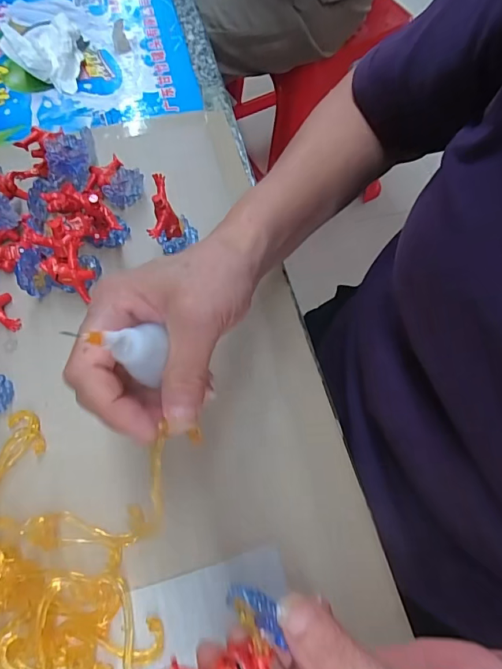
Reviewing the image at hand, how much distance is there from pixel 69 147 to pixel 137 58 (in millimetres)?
183

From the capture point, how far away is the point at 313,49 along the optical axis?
82.6 cm

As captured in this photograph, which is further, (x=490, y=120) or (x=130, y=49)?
(x=130, y=49)

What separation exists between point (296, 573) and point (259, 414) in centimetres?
9.8

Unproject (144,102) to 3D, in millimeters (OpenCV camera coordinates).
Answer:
(-107, -227, 421)

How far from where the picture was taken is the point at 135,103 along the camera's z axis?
1.381 feet

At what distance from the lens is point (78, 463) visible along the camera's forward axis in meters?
0.279

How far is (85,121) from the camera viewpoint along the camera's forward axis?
1.344ft

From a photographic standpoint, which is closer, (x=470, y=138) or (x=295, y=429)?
(x=470, y=138)

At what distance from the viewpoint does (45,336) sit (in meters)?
0.313

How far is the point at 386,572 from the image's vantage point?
267mm

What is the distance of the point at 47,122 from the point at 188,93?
140 millimetres

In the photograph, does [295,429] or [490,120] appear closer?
[490,120]

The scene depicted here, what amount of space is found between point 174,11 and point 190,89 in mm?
124

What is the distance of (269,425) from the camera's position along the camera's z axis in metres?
0.301

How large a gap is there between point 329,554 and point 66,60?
48.8 centimetres

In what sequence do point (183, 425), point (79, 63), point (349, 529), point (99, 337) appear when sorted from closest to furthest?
point (99, 337)
point (183, 425)
point (349, 529)
point (79, 63)

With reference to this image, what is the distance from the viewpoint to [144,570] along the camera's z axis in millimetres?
253

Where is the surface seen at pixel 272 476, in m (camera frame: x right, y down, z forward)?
(0.012, 0.094, 0.289)

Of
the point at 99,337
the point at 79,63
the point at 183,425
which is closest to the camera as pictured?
the point at 99,337

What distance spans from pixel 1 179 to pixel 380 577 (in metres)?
0.385

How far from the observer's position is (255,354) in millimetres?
312

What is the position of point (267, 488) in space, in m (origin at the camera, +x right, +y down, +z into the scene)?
(0.009, 0.100, 0.286)
